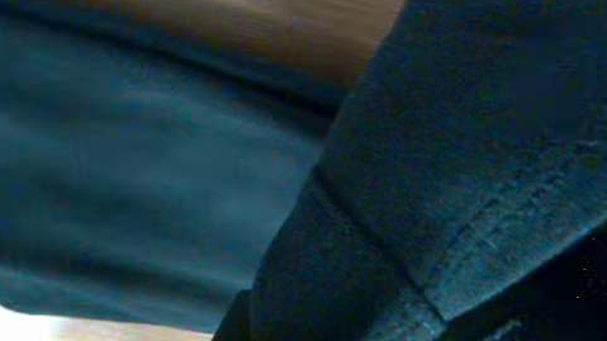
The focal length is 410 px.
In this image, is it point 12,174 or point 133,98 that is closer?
point 133,98

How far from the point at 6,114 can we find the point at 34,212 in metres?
0.058

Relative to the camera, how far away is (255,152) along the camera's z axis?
19.2 centimetres

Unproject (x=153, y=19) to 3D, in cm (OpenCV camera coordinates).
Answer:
(-6.2, -6.2, 16.3)

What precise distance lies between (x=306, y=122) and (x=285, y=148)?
16 millimetres

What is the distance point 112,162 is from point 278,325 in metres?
0.154

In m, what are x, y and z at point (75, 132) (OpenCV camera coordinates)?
(-0.110, -0.018, 0.188)

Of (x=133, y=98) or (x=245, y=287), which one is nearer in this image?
(x=133, y=98)

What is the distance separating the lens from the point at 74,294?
0.805ft

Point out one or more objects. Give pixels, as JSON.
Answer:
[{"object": "hem stitching", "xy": [501, 240]}]

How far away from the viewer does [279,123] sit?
18.2 centimetres

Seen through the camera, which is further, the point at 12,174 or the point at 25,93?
the point at 12,174

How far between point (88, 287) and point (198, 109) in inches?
5.61

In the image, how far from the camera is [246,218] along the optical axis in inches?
8.36

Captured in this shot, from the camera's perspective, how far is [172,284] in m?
0.243

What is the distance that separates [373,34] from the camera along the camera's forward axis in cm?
16.5

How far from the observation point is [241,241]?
0.720 feet

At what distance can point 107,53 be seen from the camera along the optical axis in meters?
0.170
